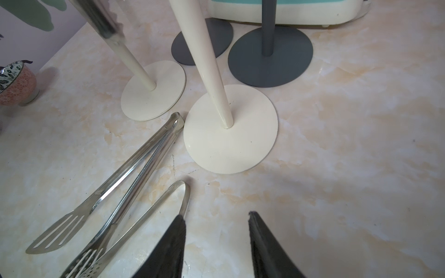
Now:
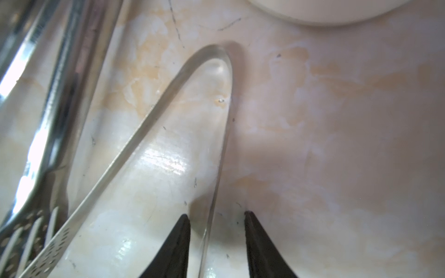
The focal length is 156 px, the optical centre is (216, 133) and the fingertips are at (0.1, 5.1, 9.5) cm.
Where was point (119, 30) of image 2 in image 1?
[154, 171]
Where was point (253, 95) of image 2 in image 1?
[198, 199]
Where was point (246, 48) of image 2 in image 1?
[196, 180]
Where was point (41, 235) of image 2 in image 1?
[91, 261]
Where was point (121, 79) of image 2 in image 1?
[150, 189]
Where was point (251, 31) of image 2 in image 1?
[199, 174]
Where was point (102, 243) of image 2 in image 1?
out of view
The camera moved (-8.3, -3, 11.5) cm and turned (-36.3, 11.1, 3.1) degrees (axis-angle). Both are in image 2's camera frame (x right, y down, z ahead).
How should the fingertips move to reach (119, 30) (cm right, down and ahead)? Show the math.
In image 1: (154, 171)
Lens distortion: small, but non-square pixels can throw off triangulation
Depth ≈ 8.4 cm
Right of the camera ≈ -5.3 cm
Down from the camera ≈ -5.2 cm
Offset = (right, down, depth) - fingertips = (-5.3, -5.2, 8.4) - (0.1, 5.1, 9.5) = (-5.4, -10.3, -1.1) cm
Between the fingers? no
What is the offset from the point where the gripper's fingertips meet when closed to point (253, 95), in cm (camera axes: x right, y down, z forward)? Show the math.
In image 1: (198, 199)
Lens distortion: small
Without the rotation = (198, 199) rotated by (36.3, -11.1, -3.1) degrees = (168, 98)
Shift in x = 168 - 253 = -85 px
Pixels from centre = 168 - 216 = -48 px
Depth = (focal length · move right - pixels from centre · move ahead) / shift = (156 · (-8.3) - (-48) · 11.5) / (-85) = (-1294.8 - (-552)) / (-85) = -742.8 / (-85) = 8.7 cm
Right of the camera = (x - centre x) · depth / focal length = (253 - 216) · 8.7 / 156 = 2.1 cm
Down from the camera = (y - centre y) · depth / focal length = (95 - 133) · 8.7 / 156 = -2.1 cm
Offset = (right, down, depth) - fingertips = (2.1, -2.1, 8.7) - (0.1, 5.1, 9.5) = (2.0, -7.2, -0.8) cm
Between the fingers? no
